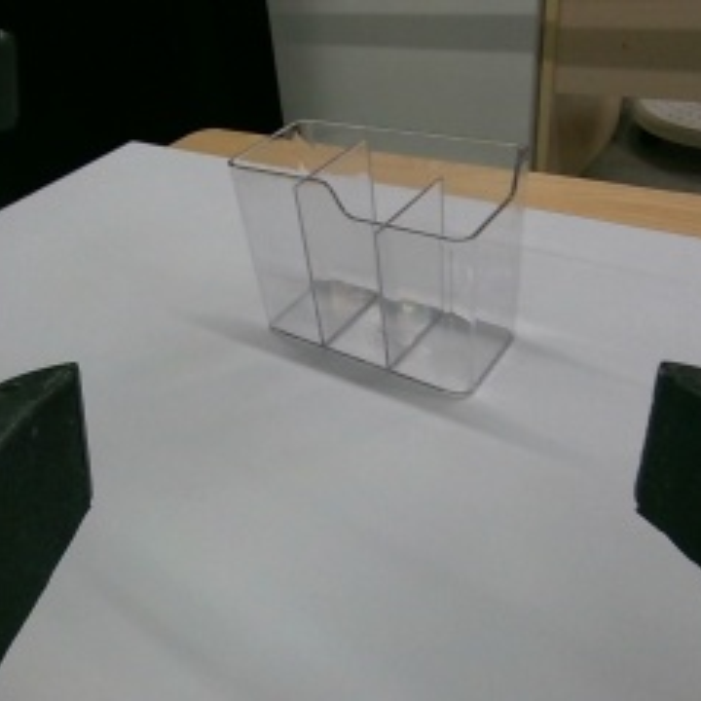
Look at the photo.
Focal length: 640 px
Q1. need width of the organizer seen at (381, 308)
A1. 133 mm

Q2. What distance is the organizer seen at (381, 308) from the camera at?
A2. 295 mm

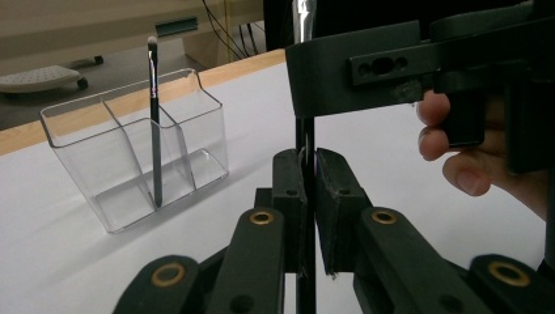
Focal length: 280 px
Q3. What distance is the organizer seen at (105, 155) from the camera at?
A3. 204 mm

